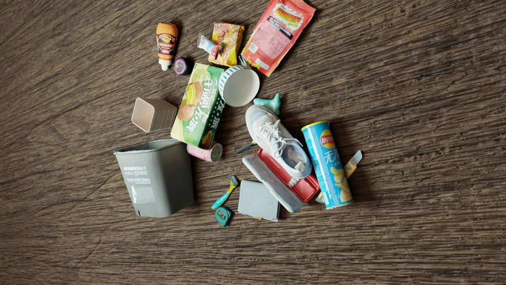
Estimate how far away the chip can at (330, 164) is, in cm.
89.7
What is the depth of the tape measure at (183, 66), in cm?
115.0
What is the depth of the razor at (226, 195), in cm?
112.3
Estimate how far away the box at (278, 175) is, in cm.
96.6
